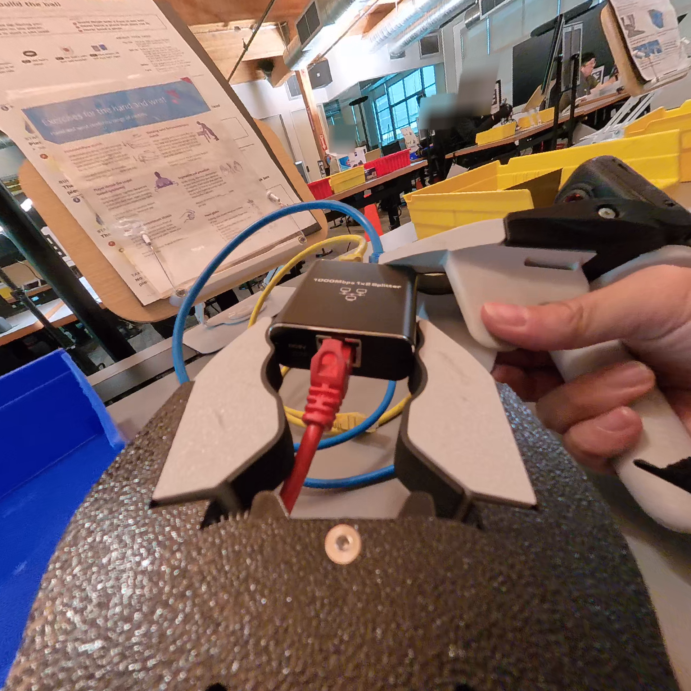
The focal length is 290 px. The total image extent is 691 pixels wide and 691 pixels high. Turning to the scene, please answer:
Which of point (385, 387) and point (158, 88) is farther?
point (158, 88)

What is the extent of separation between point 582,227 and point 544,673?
13.9 cm

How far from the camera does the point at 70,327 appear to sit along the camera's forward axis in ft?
6.461

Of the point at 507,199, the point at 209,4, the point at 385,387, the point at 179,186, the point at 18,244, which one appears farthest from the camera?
the point at 209,4

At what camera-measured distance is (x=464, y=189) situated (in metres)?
0.564

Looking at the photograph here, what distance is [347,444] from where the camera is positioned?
0.225 meters

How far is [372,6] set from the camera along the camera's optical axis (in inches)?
194.02

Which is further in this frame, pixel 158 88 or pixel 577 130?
pixel 577 130

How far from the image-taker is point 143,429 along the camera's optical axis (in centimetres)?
7.4

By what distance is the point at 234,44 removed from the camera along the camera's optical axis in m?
4.980

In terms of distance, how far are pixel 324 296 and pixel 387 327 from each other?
0.031 metres

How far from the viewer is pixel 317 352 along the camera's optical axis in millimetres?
102

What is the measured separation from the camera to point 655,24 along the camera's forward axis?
772 millimetres

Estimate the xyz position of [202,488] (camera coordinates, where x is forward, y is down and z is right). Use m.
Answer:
(0.061, 0.030, -0.030)

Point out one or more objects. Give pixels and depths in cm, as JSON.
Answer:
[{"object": "switch", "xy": [351, 299], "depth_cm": 11.6}]

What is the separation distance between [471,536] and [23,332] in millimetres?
1779

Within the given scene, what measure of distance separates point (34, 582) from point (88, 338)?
263.9cm

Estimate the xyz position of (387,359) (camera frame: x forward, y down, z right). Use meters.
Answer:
(0.106, 0.005, 0.015)
